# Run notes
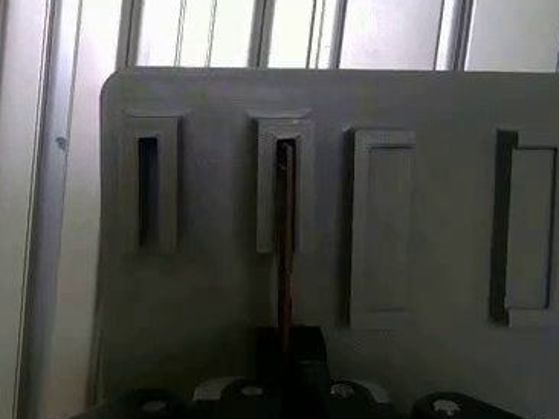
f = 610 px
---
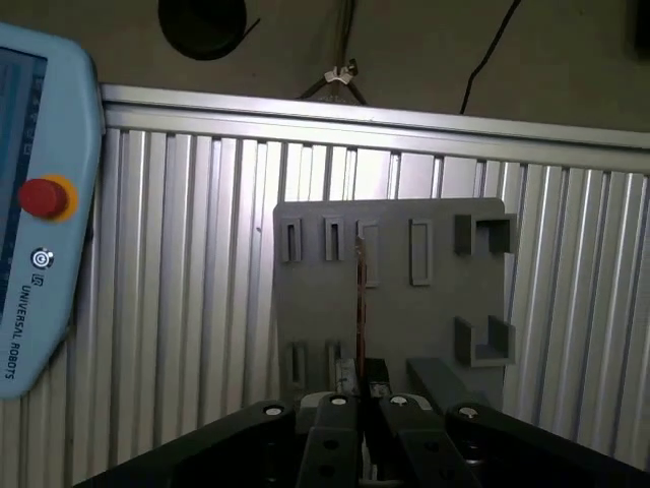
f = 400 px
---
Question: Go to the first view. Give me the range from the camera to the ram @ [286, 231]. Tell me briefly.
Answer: The camera is 172 mm from the ram @ [286, 231].

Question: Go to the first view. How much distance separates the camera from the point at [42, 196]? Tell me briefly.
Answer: It's about 180 mm away.

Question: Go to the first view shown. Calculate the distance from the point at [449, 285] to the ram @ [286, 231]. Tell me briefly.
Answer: Best guess: 55 mm.

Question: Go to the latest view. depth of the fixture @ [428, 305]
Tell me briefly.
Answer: Somewhere near 361 mm.

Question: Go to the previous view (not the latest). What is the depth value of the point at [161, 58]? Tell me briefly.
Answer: Roughly 177 mm.

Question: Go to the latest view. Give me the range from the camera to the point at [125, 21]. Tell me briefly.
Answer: Estimated at 1098 mm.

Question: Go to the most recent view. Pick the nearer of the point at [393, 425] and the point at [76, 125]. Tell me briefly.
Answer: Going with the point at [393, 425].

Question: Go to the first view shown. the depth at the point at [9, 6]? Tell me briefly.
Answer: 170 mm from the camera.

